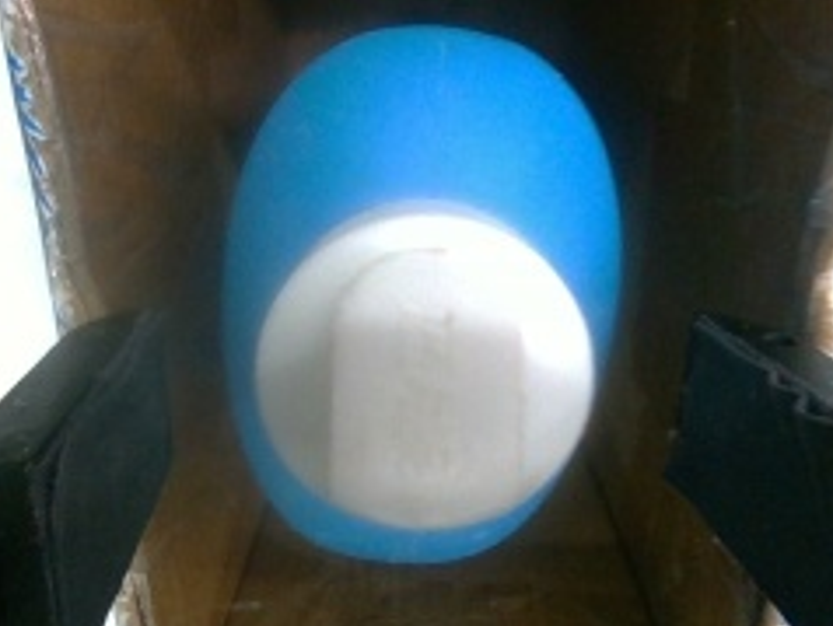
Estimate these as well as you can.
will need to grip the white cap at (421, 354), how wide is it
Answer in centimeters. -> approx. 3.2 centimeters
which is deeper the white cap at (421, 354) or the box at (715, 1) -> the box
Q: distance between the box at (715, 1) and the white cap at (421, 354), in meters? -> approx. 0.094 meters
